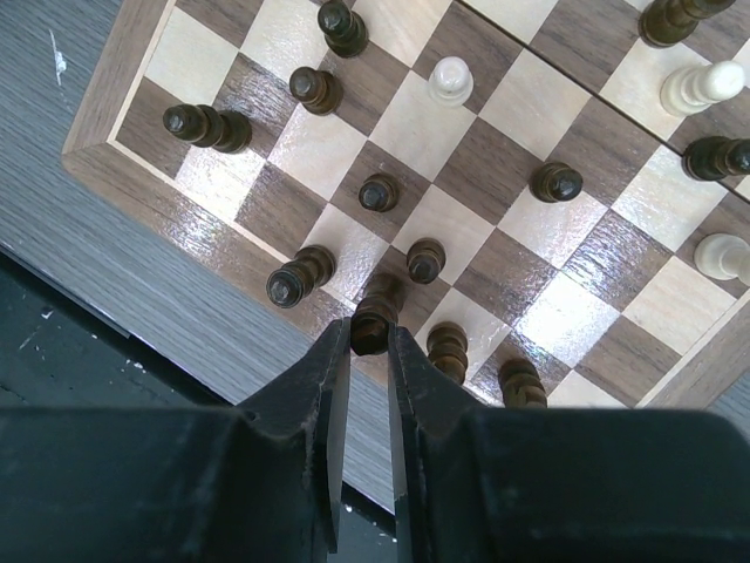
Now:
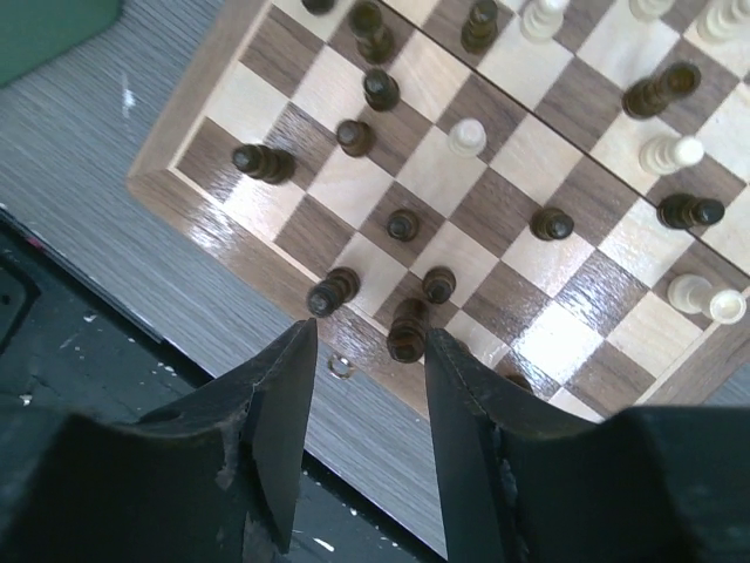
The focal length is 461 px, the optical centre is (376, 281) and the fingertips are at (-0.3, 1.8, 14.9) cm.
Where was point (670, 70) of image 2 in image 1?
out of view
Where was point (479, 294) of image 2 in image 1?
[473, 269]
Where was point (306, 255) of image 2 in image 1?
[272, 233]
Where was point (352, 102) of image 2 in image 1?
[312, 48]
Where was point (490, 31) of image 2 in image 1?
out of view
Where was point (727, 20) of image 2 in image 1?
out of view
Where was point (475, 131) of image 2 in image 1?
[457, 73]
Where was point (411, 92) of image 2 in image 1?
[381, 30]
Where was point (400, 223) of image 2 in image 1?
[374, 190]
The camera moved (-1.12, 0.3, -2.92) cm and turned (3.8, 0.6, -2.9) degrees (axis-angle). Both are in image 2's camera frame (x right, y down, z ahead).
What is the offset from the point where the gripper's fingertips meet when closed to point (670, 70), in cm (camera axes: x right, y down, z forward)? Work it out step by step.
In image 1: out of view, so can't triangulate
Depth by eye ≈ 16.2 cm
Right of the camera ≈ 10.5 cm
Down from the camera ≈ -7.5 cm
Offset = (right, down, depth) − fingertips = (10.5, -7.5, 16.2) − (-0.3, 1.8, 14.9) = (10.8, -9.3, 1.3) cm
Between the fingers? no
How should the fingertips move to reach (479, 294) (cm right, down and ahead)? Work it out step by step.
In image 1: (473, 269)
Lens distortion: small, but there's too little parallax to triangulate reliably
Depth by eye ≈ 21.5 cm
Right of the camera = (x − centre x) × depth / focal length = (479 − 376) × 21.5 / 461 = 4.8 cm
Down from the camera = (y − centre y) × depth / focal length = (294 − 281) × 21.5 / 461 = 0.6 cm
Offset = (right, down, depth) − fingertips = (4.8, 0.6, 21.5) − (-0.3, 1.8, 14.9) = (5.1, -1.2, 6.6) cm
Between the fingers? no
